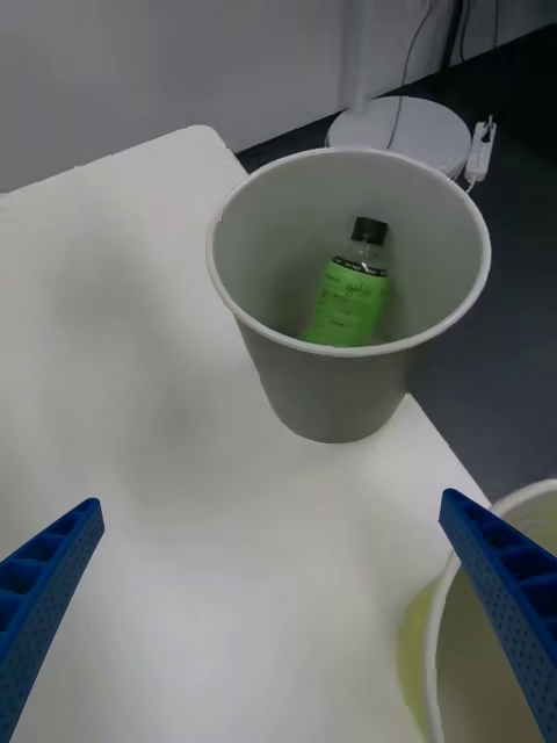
### What width must the gripper clear to close on the black cap at pixel (362,228)?
2.0 cm

### Actual length of the black cap at pixel (362,228), please.
2.8 cm

### Range to the black cap at pixel (362,228)?
41.4 cm

